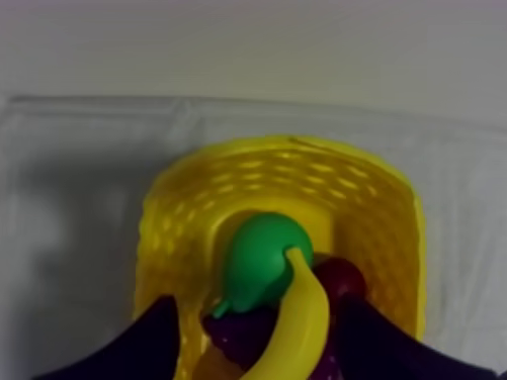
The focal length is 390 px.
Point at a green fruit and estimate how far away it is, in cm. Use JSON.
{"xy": [257, 271], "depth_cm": 30.2}
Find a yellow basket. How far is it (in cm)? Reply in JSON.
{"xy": [309, 178], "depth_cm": 32.9}
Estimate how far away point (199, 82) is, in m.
0.393
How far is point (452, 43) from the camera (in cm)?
29.1
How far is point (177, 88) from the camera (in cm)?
40.4
